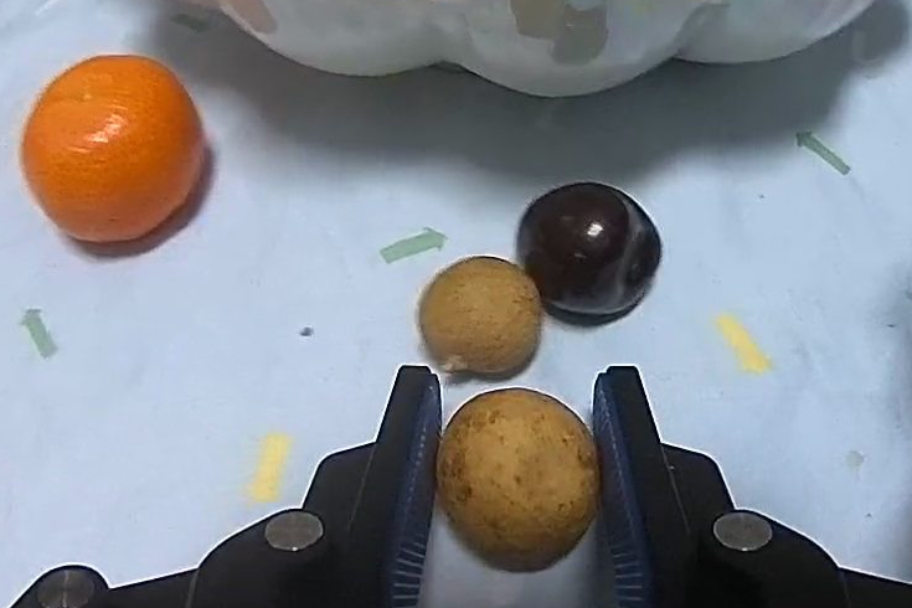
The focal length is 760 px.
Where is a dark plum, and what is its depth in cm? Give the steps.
Location: (591, 252)
Endpoints: (554, 189), (627, 314)
Size in pixels = sqrt((627 - 554)^2 + (314 - 189)^2) = 145 px
True size: about 2.8 cm
Distance from the camera = focal length * true size / size in pixels = 760 * 2.8 / 145 = 14.7 cm
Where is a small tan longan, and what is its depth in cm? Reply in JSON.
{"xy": [516, 478], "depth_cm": 10.3}
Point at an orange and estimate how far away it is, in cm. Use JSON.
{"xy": [113, 147], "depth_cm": 14.5}
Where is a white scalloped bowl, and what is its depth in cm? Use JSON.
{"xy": [402, 35], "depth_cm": 14.3}
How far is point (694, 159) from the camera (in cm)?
17.7
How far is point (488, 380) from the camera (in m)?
0.141
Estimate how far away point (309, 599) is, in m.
0.068
